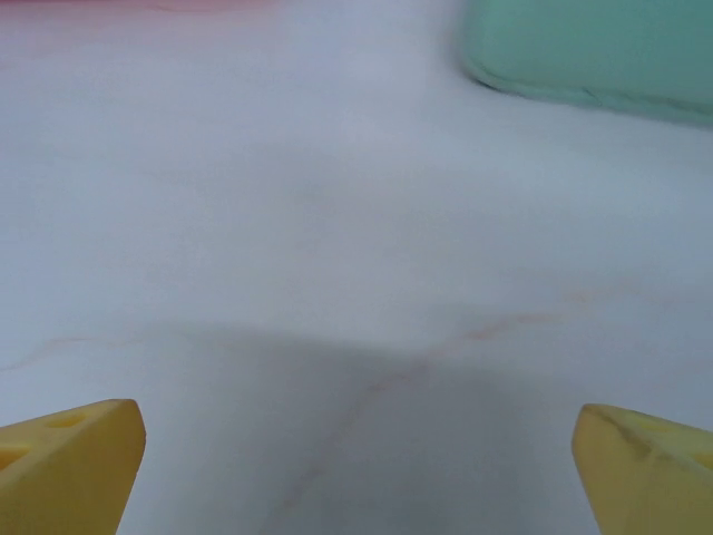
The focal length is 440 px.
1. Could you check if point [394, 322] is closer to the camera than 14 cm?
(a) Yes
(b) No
(b)
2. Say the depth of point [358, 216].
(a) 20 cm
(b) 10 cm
(a)
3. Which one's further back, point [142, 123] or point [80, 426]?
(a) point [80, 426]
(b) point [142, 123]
(b)
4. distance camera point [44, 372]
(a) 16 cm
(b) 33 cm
(a)
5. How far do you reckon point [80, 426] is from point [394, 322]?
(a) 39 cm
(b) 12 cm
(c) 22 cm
(b)
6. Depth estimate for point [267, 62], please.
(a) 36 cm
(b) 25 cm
(b)
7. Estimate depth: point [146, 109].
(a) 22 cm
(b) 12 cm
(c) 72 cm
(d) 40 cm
(a)
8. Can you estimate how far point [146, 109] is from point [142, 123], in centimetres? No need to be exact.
1 cm.
